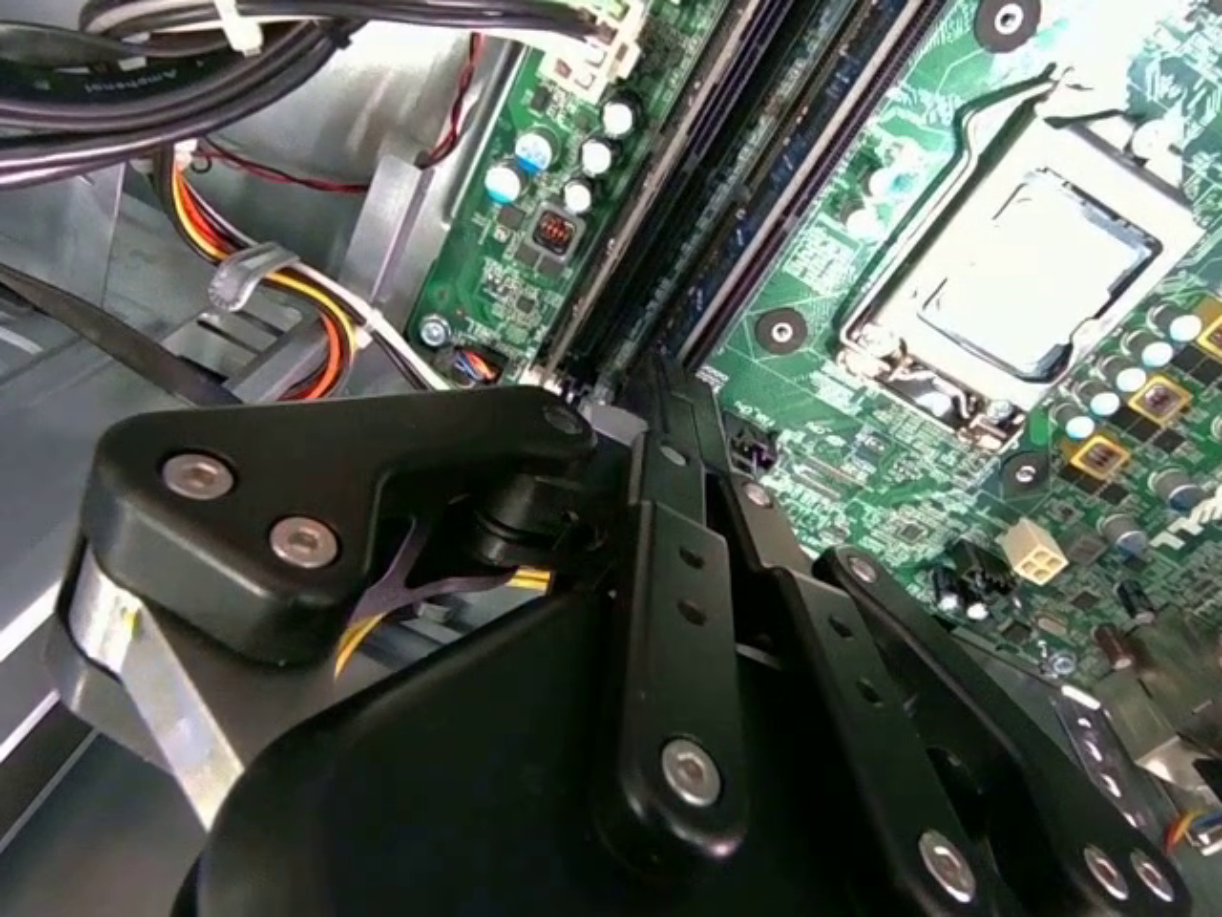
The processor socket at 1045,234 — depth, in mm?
158 millimetres
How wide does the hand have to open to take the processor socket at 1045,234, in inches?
2.0 inches
